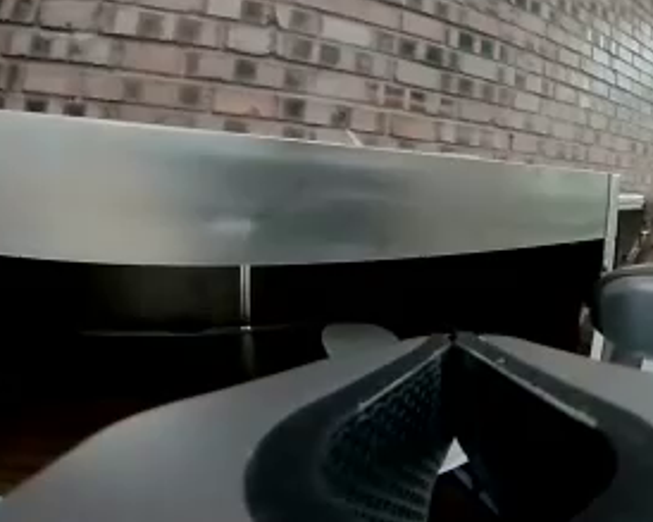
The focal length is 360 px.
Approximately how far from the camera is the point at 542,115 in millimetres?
853

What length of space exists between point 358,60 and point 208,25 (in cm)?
31.2

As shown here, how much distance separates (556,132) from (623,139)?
17.11 inches

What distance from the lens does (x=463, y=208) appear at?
267 mm

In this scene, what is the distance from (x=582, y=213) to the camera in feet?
1.04

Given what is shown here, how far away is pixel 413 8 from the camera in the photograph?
0.68 meters

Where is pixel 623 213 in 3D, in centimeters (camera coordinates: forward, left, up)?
(37.0, -38.7, 4.5)

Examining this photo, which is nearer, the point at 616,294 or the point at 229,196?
the point at 616,294

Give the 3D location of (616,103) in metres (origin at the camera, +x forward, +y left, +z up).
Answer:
(0.942, -1.044, 0.545)

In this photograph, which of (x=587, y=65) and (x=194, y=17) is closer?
(x=194, y=17)

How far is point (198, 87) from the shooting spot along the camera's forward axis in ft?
2.10

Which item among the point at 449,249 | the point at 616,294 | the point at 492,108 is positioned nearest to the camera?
the point at 616,294

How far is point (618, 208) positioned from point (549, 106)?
69.4 centimetres

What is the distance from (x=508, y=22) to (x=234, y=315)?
0.98m

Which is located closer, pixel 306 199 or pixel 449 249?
pixel 306 199

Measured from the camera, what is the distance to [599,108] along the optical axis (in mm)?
920

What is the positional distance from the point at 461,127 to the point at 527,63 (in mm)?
319

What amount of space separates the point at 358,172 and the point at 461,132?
688mm

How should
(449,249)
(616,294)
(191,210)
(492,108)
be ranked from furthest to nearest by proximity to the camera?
(492,108)
(449,249)
(191,210)
(616,294)

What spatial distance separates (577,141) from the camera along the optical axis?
36.26 inches

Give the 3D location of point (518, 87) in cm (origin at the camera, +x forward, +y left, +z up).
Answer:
(80.6, -51.1, 47.0)

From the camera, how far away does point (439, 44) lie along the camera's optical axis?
0.72m

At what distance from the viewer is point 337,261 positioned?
0.25m
